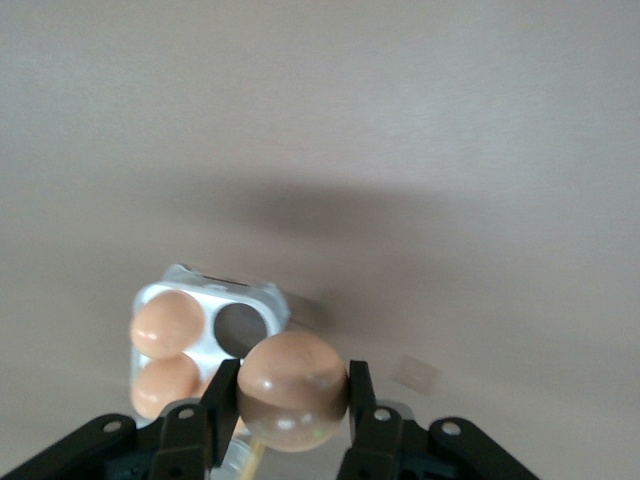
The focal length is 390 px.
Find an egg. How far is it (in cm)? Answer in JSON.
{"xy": [292, 390], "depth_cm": 13.3}
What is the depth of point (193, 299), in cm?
24.8
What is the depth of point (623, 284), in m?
0.243
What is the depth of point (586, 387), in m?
0.258
